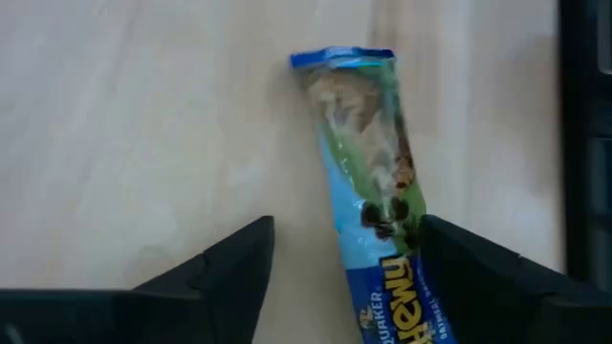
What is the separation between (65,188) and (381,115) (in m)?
0.116

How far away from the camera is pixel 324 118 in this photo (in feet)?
0.368

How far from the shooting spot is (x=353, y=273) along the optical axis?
10.5cm

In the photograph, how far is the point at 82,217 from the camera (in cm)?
10.8

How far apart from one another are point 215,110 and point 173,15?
0.045m

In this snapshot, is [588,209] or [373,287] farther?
[588,209]

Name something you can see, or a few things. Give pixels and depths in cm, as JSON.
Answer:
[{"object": "wrapper", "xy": [388, 277], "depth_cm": 10.1}, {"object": "bar", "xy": [368, 163], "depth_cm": 10.8}]

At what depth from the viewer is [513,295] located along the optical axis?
0.198 feet

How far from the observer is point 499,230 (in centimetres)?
13.2

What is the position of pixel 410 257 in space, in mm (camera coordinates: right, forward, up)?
(34, 103, -27)

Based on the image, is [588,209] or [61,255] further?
[588,209]

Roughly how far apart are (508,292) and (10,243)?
5.78 inches

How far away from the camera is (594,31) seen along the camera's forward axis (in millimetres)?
140

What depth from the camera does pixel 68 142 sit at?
112mm

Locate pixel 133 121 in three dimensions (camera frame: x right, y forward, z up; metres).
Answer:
(-0.067, 0.117, 0.020)

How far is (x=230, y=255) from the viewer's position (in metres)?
0.073

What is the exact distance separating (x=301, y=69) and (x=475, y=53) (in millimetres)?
88
